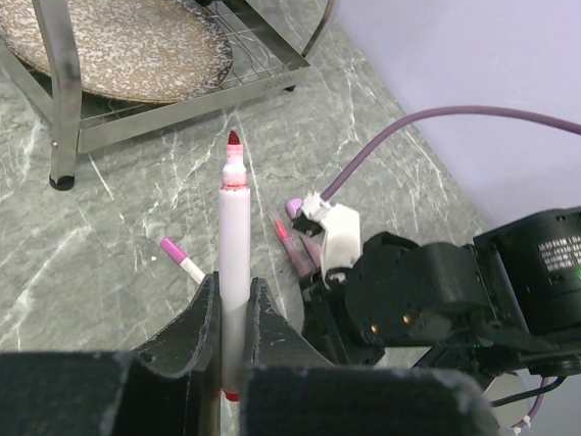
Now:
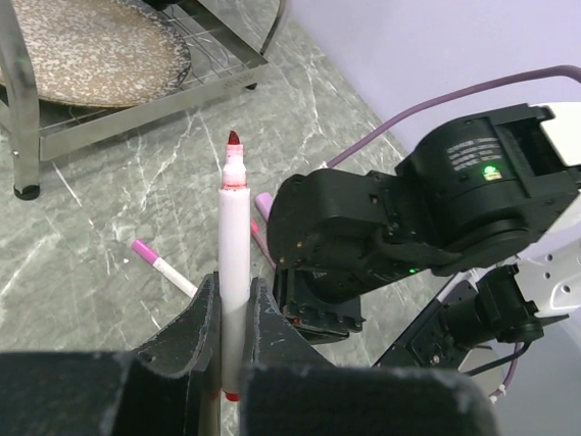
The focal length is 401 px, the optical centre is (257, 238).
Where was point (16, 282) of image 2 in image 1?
[46, 272]
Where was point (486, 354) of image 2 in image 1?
[512, 383]
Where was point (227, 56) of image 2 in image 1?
[267, 56]
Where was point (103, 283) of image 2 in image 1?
[130, 279]
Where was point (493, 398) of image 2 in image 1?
[517, 429]
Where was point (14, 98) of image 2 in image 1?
[58, 89]
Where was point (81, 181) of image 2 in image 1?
[115, 174]
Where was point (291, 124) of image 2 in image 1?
[327, 128]
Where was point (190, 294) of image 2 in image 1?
hidden
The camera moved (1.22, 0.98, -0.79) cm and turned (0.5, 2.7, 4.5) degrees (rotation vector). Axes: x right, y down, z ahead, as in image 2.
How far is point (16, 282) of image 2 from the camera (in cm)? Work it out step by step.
In image 1: (46, 272)
Lens distortion: small
With the camera's turn undone = (46, 272) rotated by (-0.5, -2.7, -4.5) degrees = (25, 294)
Parallax in y = 294 - 282 = 12 px
Pixels from centre = 294 - 238 = 56 px
Depth = (focal length · move down - pixels from centre · move ahead) / parallax = (401 · 0.98 - 56 · (-0.79)) / 12 = (392.98 - (-44.24)) / 12 = 437.22 / 12 = 36.4 cm
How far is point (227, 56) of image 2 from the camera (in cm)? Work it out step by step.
In image 1: (267, 56)
Lens distortion: small
With the camera's turn undone = (267, 56) rotated by (-0.5, -2.7, -4.5) degrees = (234, 61)
Parallax in x = 234 - 227 = 7 px, too small to triangulate
Depth ≈ 63.1 cm
